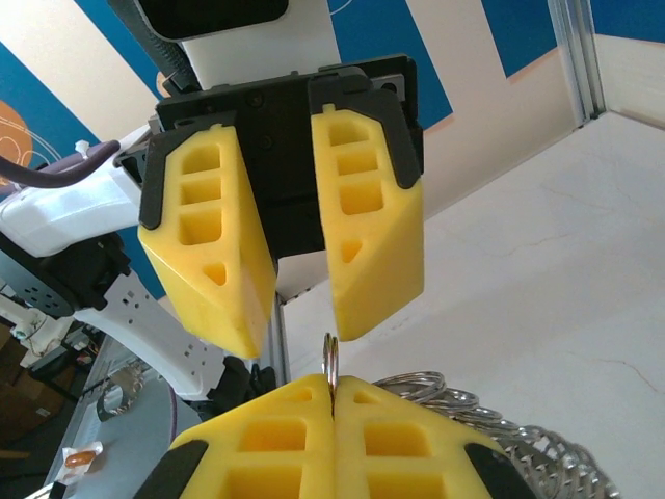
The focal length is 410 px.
Could you figure out which of pixel (x=441, y=292) and pixel (x=407, y=411) is farther away? Format: JSON -> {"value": "pixel (x=441, y=292)"}
Quick one: depth of pixel (x=593, y=342), in cm? Format: JSON -> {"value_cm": 46.3}
How much distance lies between pixel (x=468, y=237) and pixel (x=515, y=129), point to point, in cm? Format: JSON -> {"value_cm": 26.3}
